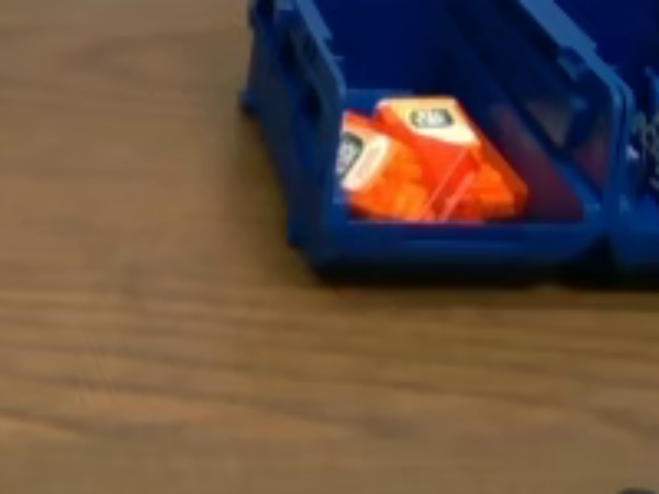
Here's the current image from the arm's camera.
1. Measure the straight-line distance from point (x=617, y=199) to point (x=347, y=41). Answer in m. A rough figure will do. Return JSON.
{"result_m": 0.16}
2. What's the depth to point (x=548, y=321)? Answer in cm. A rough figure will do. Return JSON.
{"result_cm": 41}
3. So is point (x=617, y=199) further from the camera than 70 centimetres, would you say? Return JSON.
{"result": false}
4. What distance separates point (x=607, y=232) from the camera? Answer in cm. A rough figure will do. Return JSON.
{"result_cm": 40}
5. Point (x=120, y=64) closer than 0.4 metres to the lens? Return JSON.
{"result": false}
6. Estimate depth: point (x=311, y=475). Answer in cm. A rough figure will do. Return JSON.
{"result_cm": 32}
